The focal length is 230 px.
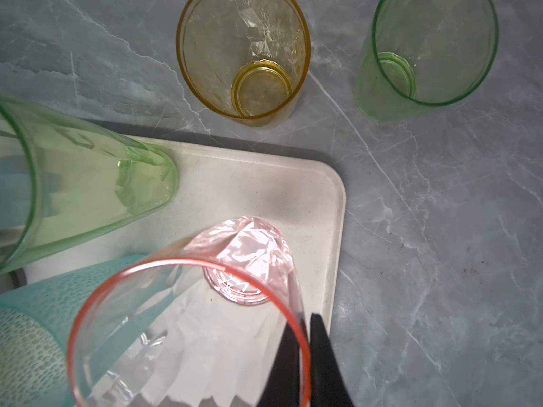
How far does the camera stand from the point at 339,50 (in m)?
0.222

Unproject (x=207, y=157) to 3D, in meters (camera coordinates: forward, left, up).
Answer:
(0.242, 0.062, 0.044)

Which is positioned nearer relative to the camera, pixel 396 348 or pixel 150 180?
pixel 150 180

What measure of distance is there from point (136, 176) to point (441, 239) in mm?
289

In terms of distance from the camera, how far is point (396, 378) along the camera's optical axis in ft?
0.810

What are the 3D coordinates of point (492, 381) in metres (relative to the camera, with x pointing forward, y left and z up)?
(0.236, -0.254, -0.193)

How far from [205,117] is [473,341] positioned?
0.373 m

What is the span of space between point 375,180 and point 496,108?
14.7 cm

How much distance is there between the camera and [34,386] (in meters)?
0.146

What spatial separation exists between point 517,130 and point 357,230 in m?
0.199

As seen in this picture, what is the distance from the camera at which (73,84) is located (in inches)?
9.92

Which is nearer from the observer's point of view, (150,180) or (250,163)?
(150,180)

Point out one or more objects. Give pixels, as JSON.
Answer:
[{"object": "short green glass", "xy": [430, 59]}]

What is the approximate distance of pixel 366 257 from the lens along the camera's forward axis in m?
0.238

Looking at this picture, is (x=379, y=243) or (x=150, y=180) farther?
(x=379, y=243)

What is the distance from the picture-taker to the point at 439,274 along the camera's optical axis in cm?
23.1

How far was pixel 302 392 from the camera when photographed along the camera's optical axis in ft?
0.249

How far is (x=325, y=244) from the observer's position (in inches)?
9.35
